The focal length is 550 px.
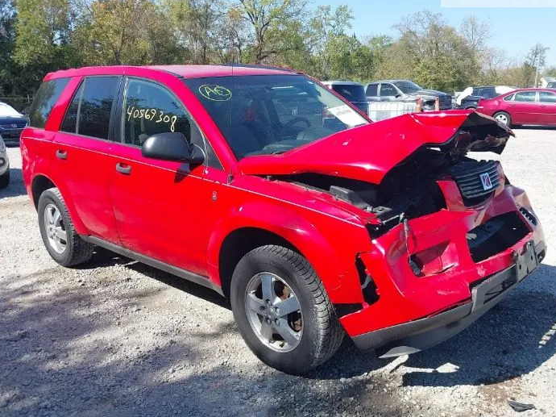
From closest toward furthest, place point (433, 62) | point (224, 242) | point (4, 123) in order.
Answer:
point (224, 242) → point (4, 123) → point (433, 62)

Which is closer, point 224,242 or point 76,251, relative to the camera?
point 224,242

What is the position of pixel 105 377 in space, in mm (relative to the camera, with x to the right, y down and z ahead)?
(-1096, 1073, 3529)

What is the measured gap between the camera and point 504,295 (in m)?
3.30

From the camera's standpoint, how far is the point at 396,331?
2.88m

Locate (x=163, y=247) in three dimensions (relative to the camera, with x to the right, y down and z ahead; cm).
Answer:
(-85, 29, 414)

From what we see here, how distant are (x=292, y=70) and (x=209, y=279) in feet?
7.02

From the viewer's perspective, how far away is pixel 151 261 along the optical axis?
4371mm

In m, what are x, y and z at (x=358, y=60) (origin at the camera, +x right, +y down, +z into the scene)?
(5.96, -10.89, 40.87)

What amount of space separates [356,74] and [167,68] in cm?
3871

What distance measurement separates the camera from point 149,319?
14.2 ft

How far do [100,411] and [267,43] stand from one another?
35.4 meters

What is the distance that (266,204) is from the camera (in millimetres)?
3308

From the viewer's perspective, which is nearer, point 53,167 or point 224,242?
point 224,242

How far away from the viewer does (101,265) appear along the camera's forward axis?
560 cm

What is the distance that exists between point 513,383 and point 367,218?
1413 millimetres

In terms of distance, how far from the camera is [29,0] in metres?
35.5

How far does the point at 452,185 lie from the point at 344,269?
922mm

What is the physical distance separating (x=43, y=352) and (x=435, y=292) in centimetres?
271

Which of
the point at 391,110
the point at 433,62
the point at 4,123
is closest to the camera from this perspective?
the point at 391,110

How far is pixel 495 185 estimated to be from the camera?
3.63m

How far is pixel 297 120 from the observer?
4171mm

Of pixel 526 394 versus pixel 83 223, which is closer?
pixel 526 394
